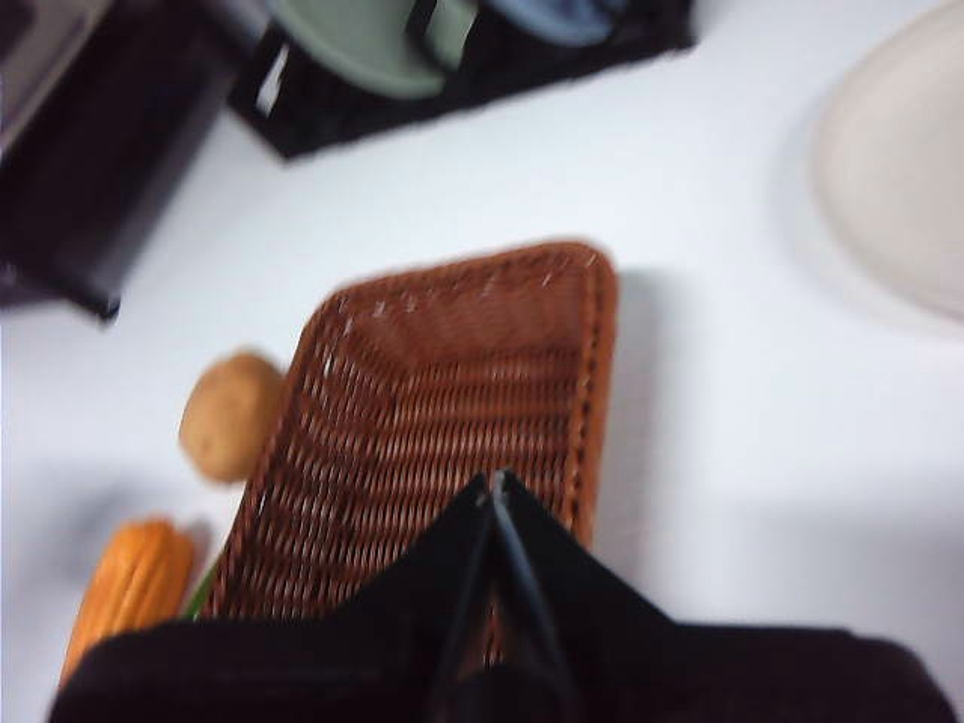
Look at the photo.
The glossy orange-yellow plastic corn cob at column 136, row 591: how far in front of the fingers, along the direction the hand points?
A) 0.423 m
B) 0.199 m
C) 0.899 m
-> B
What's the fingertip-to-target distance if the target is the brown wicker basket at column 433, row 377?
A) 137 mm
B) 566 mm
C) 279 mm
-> C
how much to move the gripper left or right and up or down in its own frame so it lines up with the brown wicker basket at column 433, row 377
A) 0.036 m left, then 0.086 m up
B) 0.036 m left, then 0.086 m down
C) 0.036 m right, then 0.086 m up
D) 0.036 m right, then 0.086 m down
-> B
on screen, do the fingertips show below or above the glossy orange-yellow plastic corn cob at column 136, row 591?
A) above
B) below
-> A
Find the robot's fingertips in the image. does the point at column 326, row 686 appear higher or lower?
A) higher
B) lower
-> B
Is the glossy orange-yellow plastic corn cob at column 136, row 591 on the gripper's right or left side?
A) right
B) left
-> B
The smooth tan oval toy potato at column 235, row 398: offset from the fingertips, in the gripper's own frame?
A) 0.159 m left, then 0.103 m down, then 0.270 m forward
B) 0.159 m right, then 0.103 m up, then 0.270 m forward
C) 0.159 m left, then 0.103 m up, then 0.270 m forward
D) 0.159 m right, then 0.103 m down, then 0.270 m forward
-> A
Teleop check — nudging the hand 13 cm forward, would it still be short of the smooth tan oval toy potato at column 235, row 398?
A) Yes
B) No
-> A
